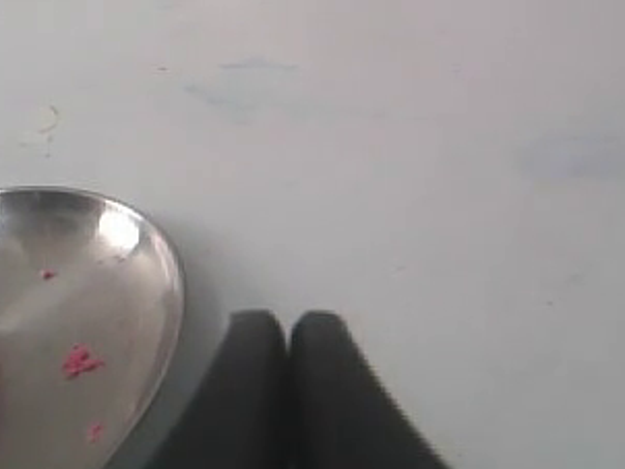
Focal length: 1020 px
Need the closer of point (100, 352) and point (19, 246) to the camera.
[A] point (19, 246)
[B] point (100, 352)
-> [B]
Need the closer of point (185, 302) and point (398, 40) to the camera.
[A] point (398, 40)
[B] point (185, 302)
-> [B]
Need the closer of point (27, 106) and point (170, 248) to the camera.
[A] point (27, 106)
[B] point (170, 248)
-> [B]
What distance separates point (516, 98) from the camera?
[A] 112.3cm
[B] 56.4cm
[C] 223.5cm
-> [B]
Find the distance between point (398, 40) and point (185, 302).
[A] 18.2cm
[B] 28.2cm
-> [B]
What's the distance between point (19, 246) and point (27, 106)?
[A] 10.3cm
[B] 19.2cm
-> [B]
